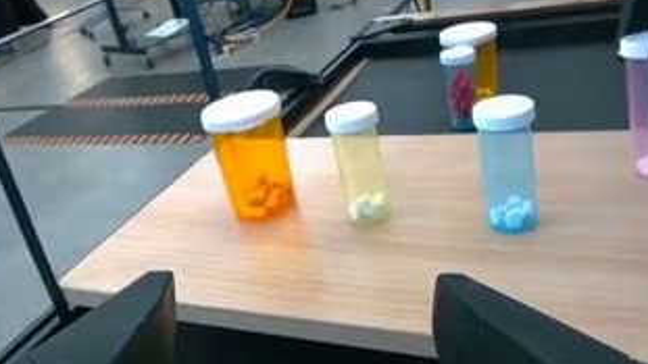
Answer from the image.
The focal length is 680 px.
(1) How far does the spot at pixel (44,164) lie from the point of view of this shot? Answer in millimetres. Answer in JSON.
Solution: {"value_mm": 2495}
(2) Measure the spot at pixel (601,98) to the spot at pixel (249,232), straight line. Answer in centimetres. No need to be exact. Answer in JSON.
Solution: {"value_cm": 31}
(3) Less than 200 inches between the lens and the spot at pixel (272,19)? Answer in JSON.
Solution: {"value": true}
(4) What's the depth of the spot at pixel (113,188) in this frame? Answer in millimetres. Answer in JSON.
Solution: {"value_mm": 2210}
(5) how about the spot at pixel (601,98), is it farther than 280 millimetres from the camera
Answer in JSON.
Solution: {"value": true}
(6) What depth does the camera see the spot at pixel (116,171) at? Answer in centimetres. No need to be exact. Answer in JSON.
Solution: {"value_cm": 231}
